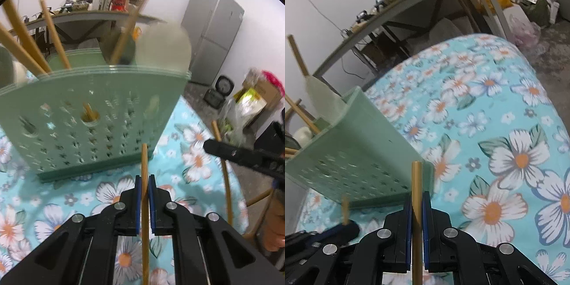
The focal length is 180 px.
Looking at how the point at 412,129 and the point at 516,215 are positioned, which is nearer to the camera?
the point at 516,215

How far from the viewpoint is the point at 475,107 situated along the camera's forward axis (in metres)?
0.25

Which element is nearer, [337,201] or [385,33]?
[337,201]

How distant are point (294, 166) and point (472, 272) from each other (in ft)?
0.75

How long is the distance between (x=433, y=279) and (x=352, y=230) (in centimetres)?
9.3

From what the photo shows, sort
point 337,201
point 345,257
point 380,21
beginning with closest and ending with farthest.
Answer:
point 345,257 < point 337,201 < point 380,21

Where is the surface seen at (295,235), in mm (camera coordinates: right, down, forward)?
(-155, 107, 144)

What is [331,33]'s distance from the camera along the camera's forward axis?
1.71m

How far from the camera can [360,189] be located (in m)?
0.21

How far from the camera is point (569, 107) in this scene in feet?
2.17

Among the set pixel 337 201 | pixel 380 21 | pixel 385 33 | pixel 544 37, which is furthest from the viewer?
pixel 385 33

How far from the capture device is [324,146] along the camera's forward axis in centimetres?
14.4

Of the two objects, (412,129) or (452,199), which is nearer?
(452,199)

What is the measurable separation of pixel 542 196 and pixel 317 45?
2244mm

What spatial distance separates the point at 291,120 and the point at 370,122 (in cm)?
152.6

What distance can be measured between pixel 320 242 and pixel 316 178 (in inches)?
3.85

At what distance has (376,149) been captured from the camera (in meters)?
0.15

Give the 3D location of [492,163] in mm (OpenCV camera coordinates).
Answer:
(70, 22, 183)

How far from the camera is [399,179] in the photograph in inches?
7.20

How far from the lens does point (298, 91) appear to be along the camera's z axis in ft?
4.17

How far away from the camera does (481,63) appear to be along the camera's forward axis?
1.018 ft

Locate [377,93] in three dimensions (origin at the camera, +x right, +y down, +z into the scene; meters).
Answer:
(-0.155, -0.154, 0.524)

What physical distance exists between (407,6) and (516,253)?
0.84m
